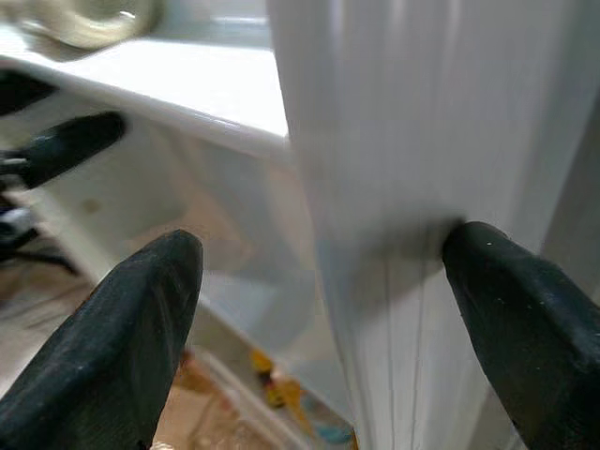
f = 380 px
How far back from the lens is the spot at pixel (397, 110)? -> The estimated depth of the spot at pixel (397, 110) from the camera is 75 mm.
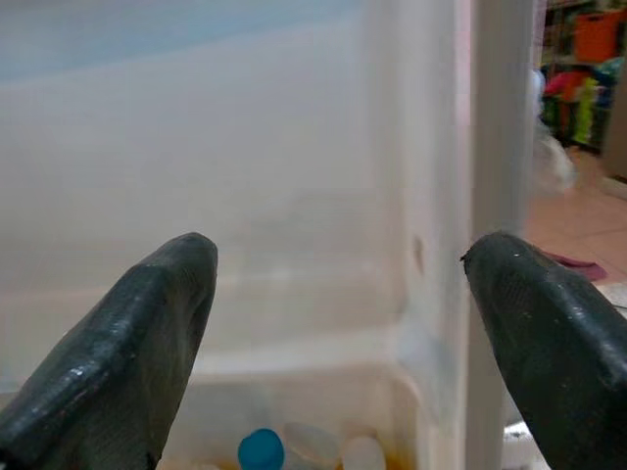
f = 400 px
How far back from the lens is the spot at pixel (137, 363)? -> The estimated depth of the spot at pixel (137, 363) from the camera is 60 mm.
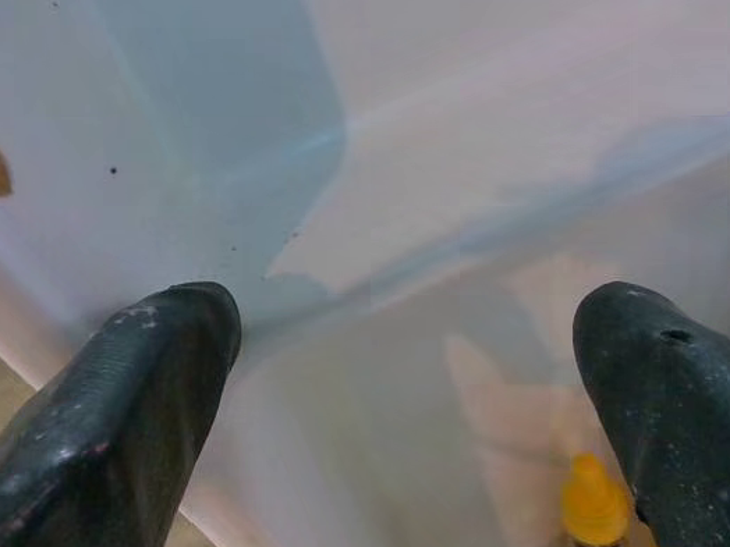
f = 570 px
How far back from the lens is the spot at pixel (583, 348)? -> The estimated depth of the spot at pixel (583, 348) from the camera is 96 mm.
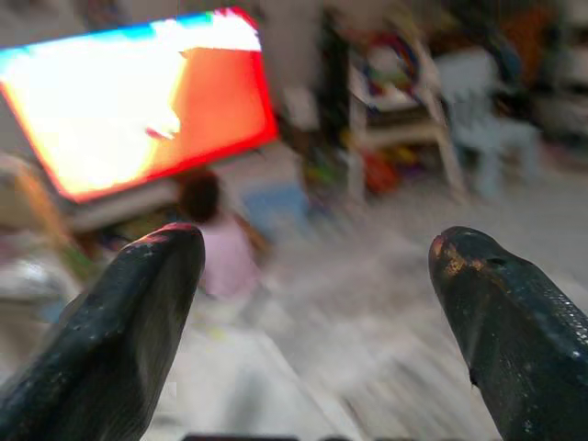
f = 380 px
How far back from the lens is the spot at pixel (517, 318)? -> The estimated depth of the spot at pixel (517, 318) from the camera is 65 mm.
